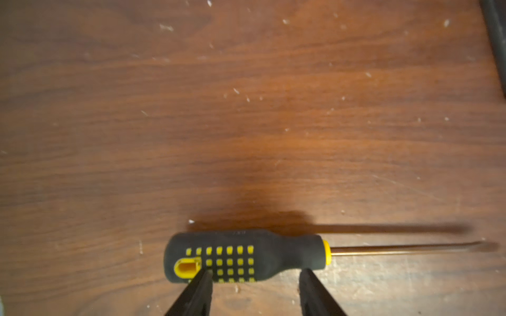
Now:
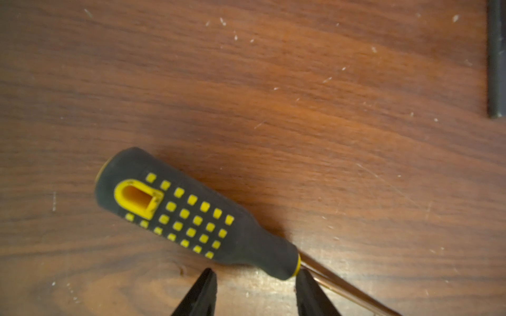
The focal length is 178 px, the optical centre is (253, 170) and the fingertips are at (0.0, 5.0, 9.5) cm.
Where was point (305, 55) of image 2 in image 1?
[307, 96]
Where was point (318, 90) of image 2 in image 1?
[324, 121]
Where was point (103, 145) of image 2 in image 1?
[167, 201]
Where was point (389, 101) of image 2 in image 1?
[394, 114]
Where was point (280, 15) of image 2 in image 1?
[280, 72]
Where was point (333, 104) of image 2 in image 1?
[339, 130]
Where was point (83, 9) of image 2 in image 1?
[141, 111]
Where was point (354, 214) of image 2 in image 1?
[379, 220]
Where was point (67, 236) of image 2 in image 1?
[152, 270]
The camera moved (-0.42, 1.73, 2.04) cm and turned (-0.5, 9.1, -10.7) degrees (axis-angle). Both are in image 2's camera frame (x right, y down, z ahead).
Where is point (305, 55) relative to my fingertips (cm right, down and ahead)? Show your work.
Same point in image 1: (307, 96)
Lens distortion: small
With the camera's turn undone = (307, 96) rotated by (0.5, -9.1, 10.7) degrees = (290, 106)
Disparity in y = 106 - 55 = 51 px
Pixels from centre = 106 - 170 = -64 px
Depth = (focal length * move down - pixels from centre * move ahead) / disparity = (178 * 1.73 - (-64) * 2.04) / 51 = (307.94 - (-130.56)) / 51 = 438.5 / 51 = 8.6 cm
Right of the camera ≈ 2.6 cm
Down from the camera ≈ -5.3 cm
From the fingertips = (right, down, depth) - fingertips = (2.6, -5.3, 8.6) - (0.0, 5.0, 9.5) = (2.6, -10.3, -0.9) cm
Is that point where the fingertips would close? no
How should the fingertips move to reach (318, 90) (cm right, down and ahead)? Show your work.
Same point in image 1: (324, 121)
Lens distortion: small
With the camera's turn undone = (324, 121) rotated by (0.5, -9.1, 10.7) degrees = (301, 133)
Disparity in y = 133 - 90 = 43 px
Pixels from centre = 133 - 170 = -37 px
Depth = (focal length * move down - pixels from centre * move ahead) / disparity = (178 * 1.73 - (-37) * 2.04) / 43 = (307.94 - (-75.48)) / 43 = 383.42 / 43 = 8.9 cm
Right of the camera ≈ 3.3 cm
Down from the camera ≈ -3.8 cm
From the fingertips = (right, down, depth) - fingertips = (3.3, -3.8, 8.9) - (0.0, 5.0, 9.5) = (3.3, -8.8, -0.6) cm
Is that point where the fingertips would close? no
